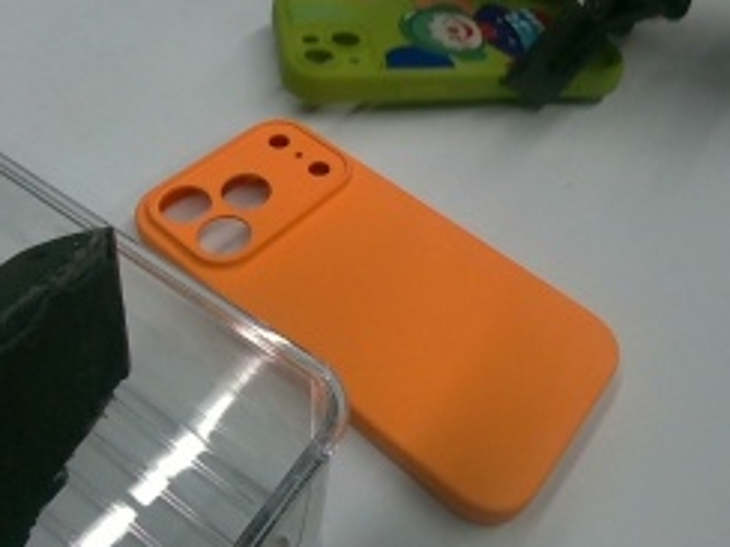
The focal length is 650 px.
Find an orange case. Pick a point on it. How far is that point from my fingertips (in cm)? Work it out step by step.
Where the fingertips would meet: pixel (438, 252), depth ≈ 11.4 cm
Orange case: pixel (393, 330), depth ≈ 19.3 cm
Ahead = object depth - fingertip depth = 19.3 - 11.4 = 7.9 cm
Right of the fingertips ≈ -0.7 cm
Down from the fingertips ≈ 2.8 cm
Distance = √(ahead² + right² + down²) = √(7.9² + (-0.7)² + 2.8²) = 8.4 cm
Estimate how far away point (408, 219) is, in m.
0.223
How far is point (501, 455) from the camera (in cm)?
17.0
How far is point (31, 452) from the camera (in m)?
0.066
